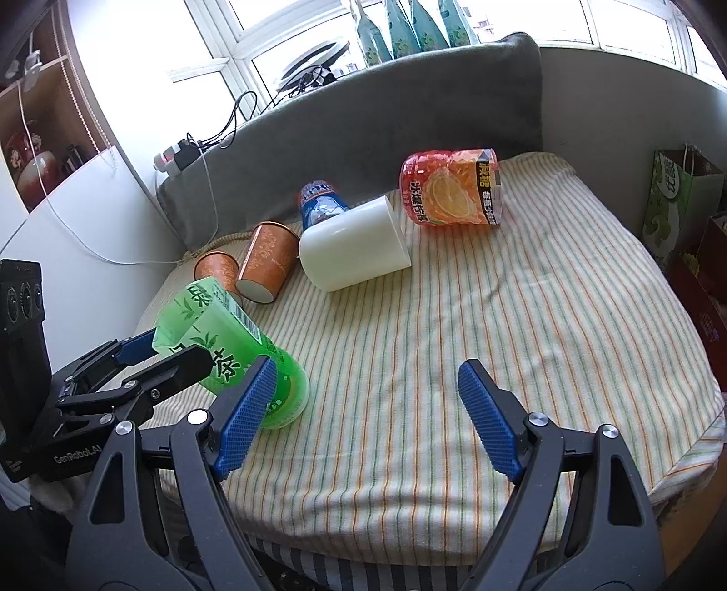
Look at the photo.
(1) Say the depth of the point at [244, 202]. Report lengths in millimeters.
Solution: About 508 millimeters from the camera.
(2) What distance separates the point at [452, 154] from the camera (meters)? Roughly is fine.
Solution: Roughly 0.25 meters from the viewpoint.
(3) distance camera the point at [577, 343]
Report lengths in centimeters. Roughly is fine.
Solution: Approximately 15 centimeters.
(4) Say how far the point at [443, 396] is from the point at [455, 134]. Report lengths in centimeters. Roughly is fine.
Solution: About 38 centimeters apart.
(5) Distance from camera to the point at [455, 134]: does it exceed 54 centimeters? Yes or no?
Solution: No
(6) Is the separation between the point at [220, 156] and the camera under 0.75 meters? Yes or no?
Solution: Yes
